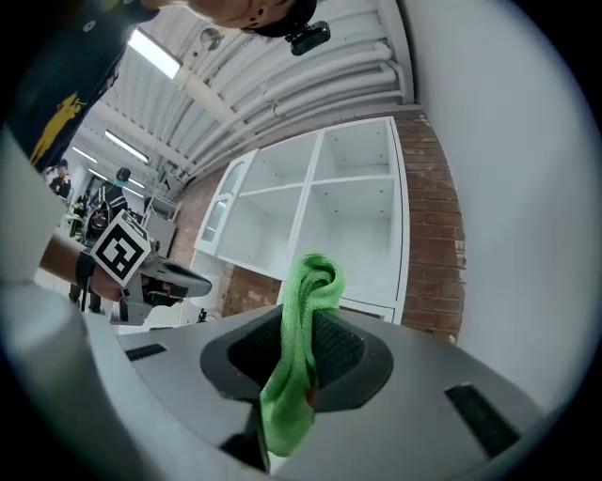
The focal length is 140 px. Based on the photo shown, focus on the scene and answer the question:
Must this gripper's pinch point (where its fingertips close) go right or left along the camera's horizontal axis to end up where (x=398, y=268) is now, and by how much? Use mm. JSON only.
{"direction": "right", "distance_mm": 215}

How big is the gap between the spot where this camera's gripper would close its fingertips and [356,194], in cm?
44.3

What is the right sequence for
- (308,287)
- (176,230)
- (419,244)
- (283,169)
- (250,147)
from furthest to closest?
1. (176,230)
2. (250,147)
3. (283,169)
4. (419,244)
5. (308,287)

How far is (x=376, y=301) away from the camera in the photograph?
26.5 cm

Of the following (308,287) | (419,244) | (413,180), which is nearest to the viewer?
(308,287)

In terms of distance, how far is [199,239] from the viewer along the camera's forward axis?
738 mm

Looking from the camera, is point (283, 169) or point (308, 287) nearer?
point (308, 287)

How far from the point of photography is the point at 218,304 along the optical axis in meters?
0.935

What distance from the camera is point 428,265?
0.444 metres

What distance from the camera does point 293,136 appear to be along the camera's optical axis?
4.030ft

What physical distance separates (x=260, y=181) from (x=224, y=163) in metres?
1.650

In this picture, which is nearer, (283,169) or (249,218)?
(249,218)

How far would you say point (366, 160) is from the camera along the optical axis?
2.077 ft

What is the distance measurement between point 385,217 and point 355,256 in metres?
0.205

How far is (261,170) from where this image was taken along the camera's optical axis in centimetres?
80.0

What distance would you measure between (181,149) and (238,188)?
2912 millimetres

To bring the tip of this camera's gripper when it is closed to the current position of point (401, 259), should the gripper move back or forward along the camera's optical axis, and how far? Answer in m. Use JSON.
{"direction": "forward", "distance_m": 0.168}

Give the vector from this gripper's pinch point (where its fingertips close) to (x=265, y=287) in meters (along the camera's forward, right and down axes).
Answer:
(0.682, -0.203, 0.247)

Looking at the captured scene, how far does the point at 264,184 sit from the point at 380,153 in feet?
2.150

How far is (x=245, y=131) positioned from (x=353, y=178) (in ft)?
4.788

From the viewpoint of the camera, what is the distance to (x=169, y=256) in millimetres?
1908

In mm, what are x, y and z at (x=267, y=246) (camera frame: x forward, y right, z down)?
(808, -198, 64)

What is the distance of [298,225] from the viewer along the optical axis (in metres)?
0.437

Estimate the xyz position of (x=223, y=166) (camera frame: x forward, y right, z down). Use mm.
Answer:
(1911, -1208, -1063)

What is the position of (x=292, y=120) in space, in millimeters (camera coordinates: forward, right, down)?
(1090, -89, -1048)

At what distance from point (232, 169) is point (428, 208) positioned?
112.6 cm

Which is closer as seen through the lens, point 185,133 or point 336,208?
point 336,208
